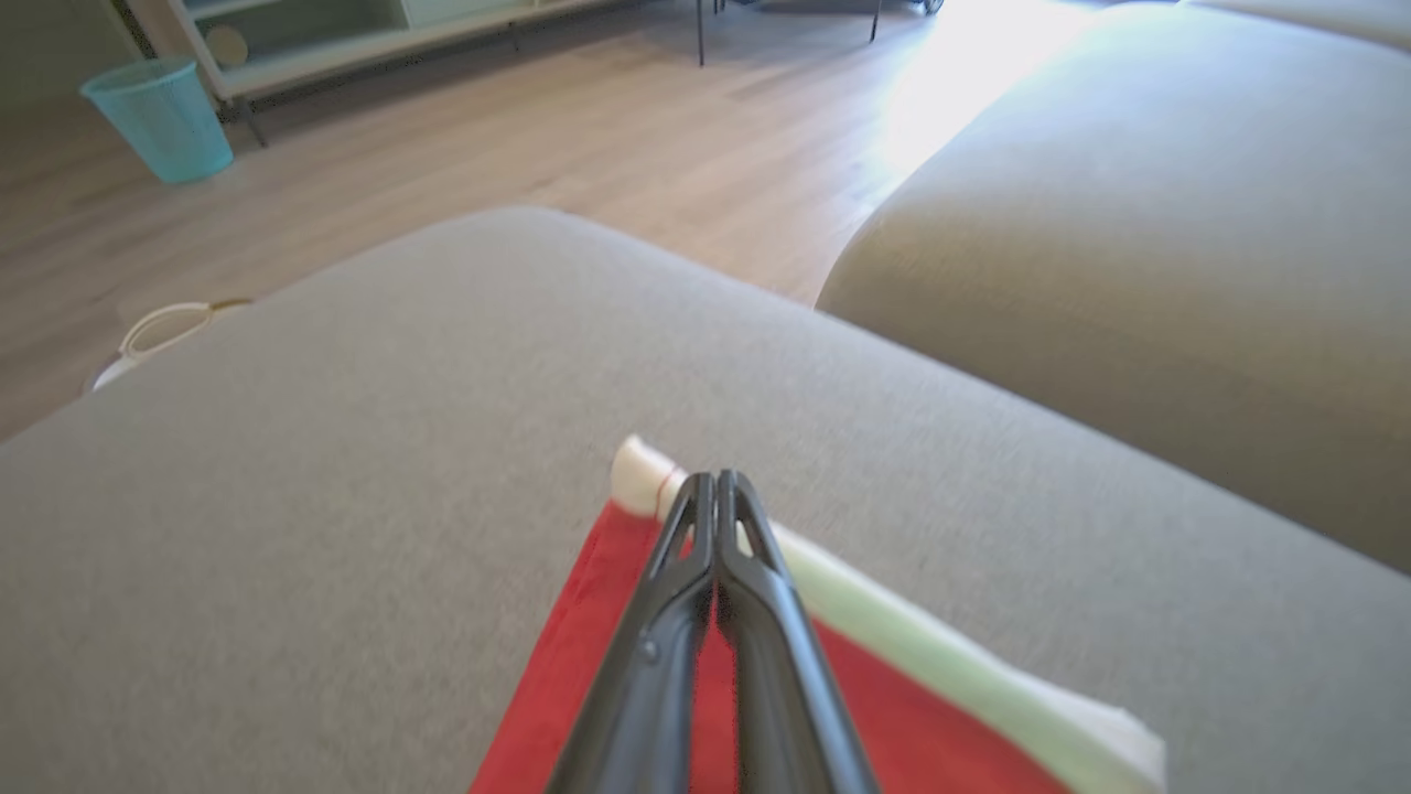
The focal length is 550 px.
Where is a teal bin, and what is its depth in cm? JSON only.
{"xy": [165, 115], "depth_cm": 134.3}
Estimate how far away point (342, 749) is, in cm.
17.4
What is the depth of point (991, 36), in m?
2.12
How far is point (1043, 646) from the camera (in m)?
0.19
